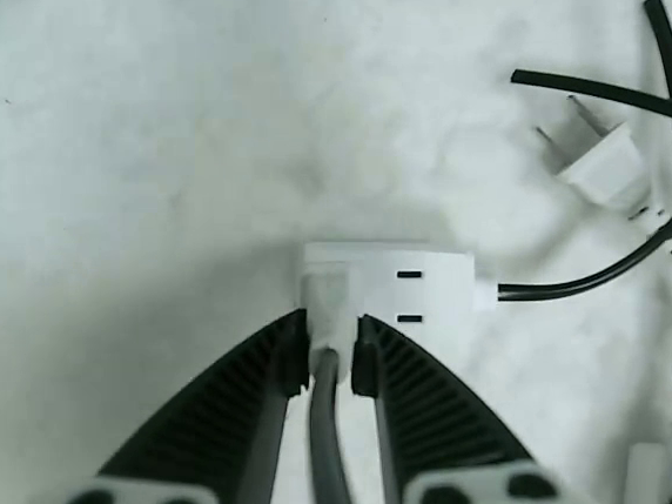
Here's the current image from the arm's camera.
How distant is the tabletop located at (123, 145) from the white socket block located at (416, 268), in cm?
around 9.5 cm
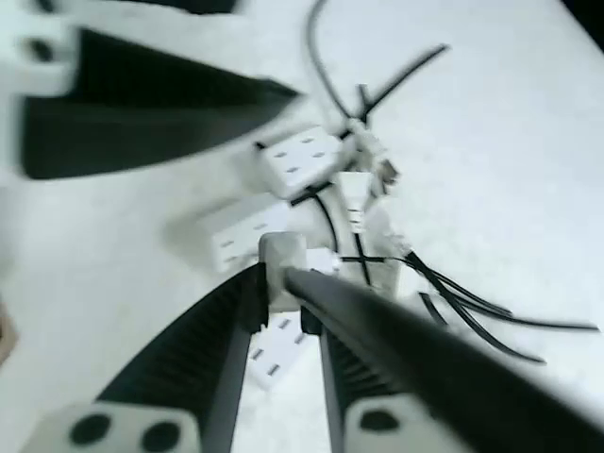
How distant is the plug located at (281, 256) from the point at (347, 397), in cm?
around 5.3 cm
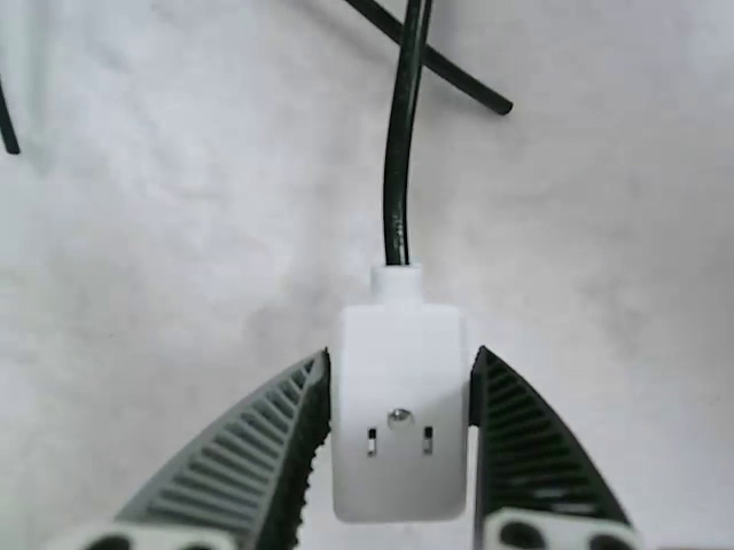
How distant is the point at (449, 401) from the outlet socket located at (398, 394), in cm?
around 1.1 cm
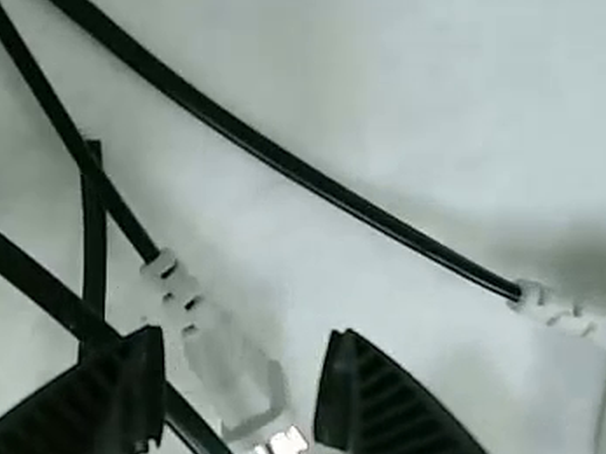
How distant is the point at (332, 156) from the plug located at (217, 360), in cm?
around 5.0 cm
